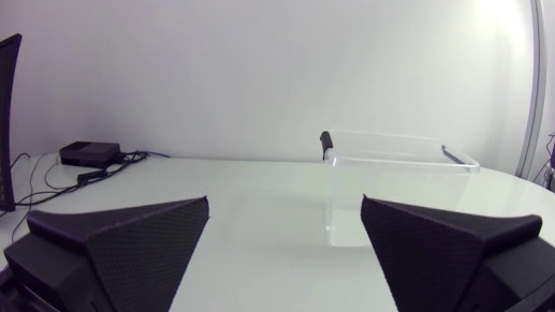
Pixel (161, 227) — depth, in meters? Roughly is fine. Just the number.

0.07

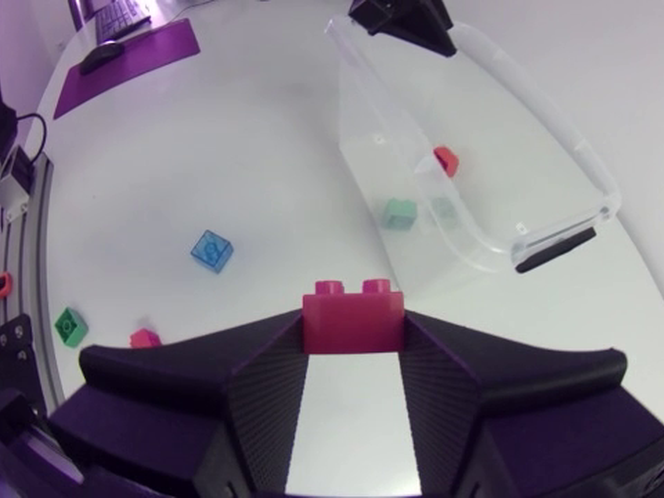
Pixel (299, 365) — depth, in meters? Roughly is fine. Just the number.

0.09

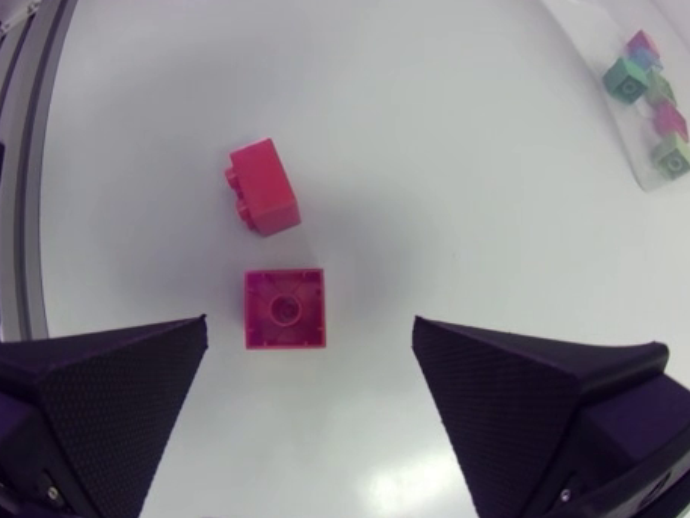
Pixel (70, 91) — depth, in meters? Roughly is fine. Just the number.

0.17

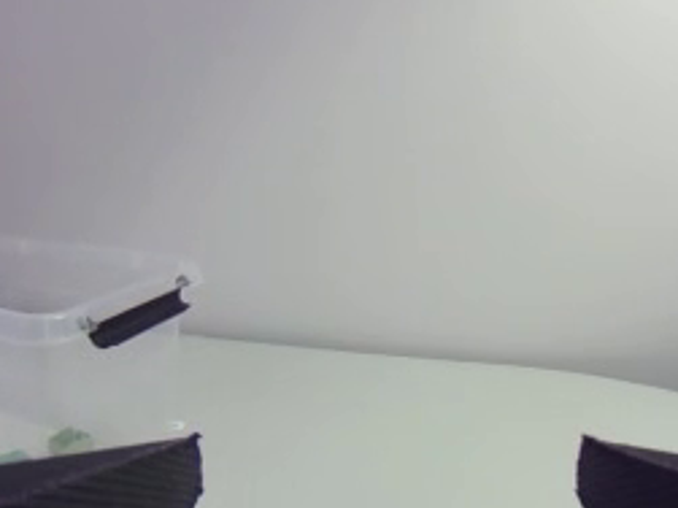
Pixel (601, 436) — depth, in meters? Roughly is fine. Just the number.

0.58

